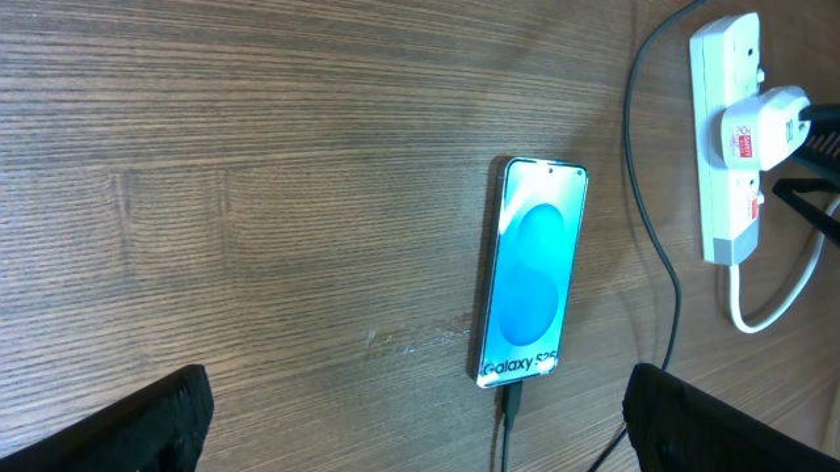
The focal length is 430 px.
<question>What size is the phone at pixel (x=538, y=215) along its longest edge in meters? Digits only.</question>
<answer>0.145</answer>
